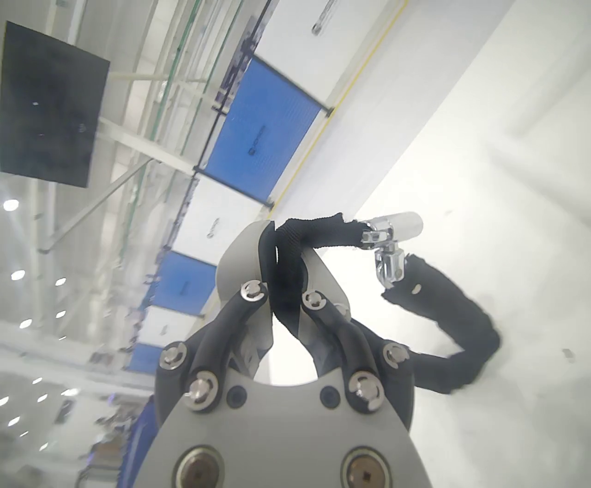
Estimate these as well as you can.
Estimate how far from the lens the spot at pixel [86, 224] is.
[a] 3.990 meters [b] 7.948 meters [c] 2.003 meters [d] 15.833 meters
a
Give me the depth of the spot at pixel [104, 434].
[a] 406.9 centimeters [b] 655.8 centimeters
a
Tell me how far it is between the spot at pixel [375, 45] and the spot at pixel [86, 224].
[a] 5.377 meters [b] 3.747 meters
a
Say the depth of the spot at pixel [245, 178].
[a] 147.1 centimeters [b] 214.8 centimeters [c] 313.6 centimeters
c
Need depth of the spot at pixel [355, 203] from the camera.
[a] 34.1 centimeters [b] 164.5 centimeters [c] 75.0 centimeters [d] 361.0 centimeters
b
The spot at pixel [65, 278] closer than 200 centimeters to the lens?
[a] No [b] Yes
a
